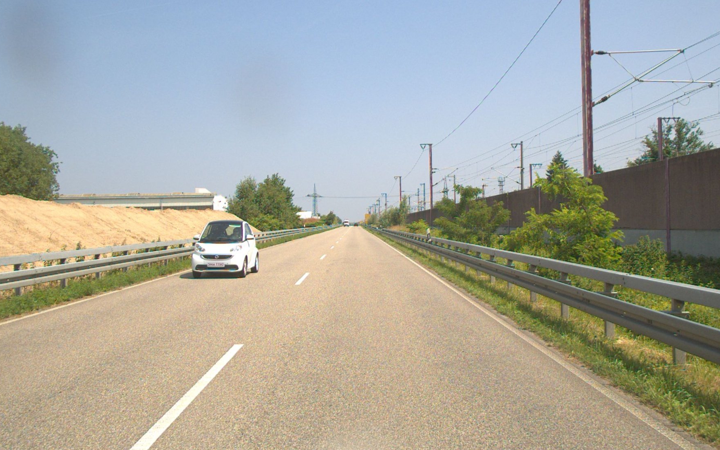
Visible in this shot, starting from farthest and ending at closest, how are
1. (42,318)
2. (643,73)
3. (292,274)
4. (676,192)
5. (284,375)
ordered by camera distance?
(643,73) > (676,192) > (292,274) > (42,318) > (284,375)

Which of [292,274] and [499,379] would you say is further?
[292,274]

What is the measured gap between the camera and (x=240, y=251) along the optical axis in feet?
63.8

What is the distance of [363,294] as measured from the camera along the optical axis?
46.6 feet

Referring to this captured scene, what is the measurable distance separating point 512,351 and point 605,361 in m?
1.27

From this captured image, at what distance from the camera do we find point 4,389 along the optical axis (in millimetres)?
6154

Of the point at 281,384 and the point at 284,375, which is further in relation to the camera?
the point at 284,375

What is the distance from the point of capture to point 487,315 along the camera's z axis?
11.2 meters

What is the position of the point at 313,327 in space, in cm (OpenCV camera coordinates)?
(-68, 142, 965)

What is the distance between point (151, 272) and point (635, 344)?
537 inches

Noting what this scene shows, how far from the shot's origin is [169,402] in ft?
18.5

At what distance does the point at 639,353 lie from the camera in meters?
7.75

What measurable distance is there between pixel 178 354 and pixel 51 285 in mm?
9178

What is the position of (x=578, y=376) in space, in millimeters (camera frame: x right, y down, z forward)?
(2254, 1487, 6765)

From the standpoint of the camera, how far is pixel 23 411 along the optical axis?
17.8 feet

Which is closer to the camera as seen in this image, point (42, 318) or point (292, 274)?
point (42, 318)

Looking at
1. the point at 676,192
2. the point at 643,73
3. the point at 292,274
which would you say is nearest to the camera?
the point at 292,274

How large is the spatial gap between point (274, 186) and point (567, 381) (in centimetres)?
7387

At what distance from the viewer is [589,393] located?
6.06 m

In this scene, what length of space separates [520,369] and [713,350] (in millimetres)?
1916

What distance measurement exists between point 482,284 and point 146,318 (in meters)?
7.93

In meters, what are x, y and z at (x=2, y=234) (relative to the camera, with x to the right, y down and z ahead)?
(-10.33, 0.26, 19.24)

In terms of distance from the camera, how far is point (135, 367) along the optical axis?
23.0 feet
